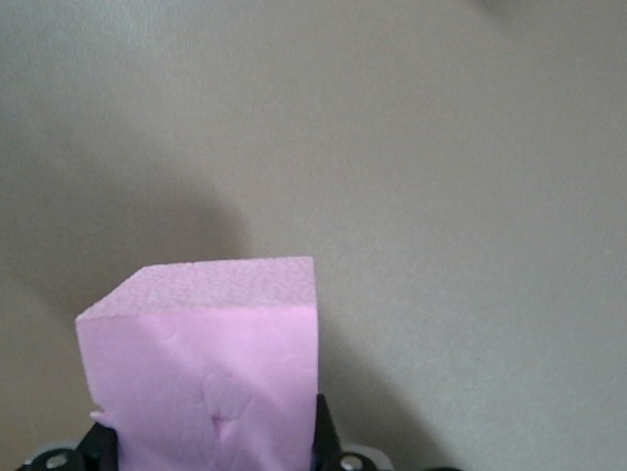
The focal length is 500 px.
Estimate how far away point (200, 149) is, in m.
0.223
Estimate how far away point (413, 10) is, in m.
0.223
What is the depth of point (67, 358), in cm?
22.9
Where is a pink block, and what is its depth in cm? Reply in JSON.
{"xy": [200, 351], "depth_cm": 11.7}
